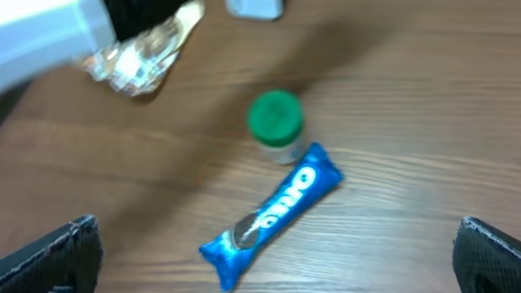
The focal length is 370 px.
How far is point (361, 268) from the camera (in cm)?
40.8
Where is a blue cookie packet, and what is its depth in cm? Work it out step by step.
Location: (315, 177)
Endpoints: (216, 268), (330, 162)
Size in the image = sqrt((330 - 216)^2 + (268 - 162)^2) = 156 px
Physical size: about 17.9 cm
Distance = focal length * physical size / size in the image = 370 * 17.9 / 156 = 42.5 cm
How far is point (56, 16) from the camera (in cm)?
22.7
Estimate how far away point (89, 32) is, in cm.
24.4
